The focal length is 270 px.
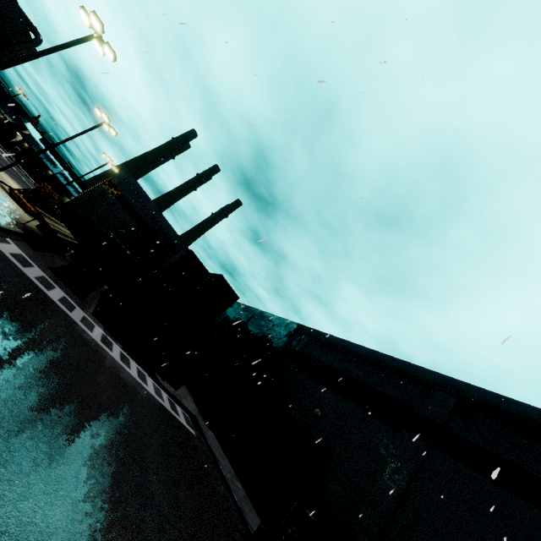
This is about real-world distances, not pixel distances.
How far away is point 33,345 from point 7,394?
2827 mm

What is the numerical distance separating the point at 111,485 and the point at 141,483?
4.62 feet

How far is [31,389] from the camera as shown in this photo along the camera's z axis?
20.5 feet

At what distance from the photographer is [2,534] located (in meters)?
3.51

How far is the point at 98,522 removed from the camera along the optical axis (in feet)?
16.3

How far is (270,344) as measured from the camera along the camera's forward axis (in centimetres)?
2530

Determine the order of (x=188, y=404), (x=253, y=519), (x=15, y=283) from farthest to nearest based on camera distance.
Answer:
(x=188, y=404), (x=253, y=519), (x=15, y=283)

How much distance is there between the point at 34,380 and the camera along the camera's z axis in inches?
259

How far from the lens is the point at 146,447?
9.08m

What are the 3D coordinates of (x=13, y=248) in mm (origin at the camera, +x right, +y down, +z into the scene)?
(-12604, -1101, 13289)

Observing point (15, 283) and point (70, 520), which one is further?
point (15, 283)

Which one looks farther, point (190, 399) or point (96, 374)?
point (190, 399)

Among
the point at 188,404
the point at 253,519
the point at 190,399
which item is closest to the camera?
the point at 253,519

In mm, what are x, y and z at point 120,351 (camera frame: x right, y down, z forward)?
(-8767, 4717, 15805)

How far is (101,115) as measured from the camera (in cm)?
2378

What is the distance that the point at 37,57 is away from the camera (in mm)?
13617

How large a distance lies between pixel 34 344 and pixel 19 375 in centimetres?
200

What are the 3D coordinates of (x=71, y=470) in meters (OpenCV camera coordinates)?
(-3.96, 3.98, 5.39)

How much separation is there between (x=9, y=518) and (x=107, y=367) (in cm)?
887

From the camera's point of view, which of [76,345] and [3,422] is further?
[76,345]

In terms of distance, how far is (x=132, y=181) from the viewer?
34.9 metres

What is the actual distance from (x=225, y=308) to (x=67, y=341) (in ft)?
39.9

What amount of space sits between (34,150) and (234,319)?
87.9m
